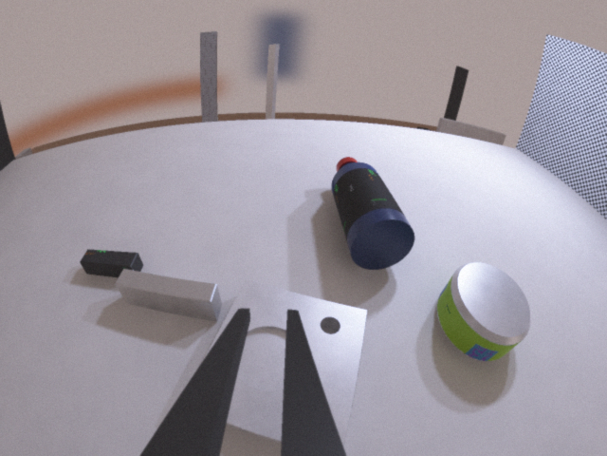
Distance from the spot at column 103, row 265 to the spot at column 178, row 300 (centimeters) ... 9.0
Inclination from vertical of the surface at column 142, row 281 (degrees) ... 90
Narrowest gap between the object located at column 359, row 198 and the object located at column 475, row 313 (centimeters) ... 4.3
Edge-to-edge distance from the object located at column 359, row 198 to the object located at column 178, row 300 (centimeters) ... 10.7
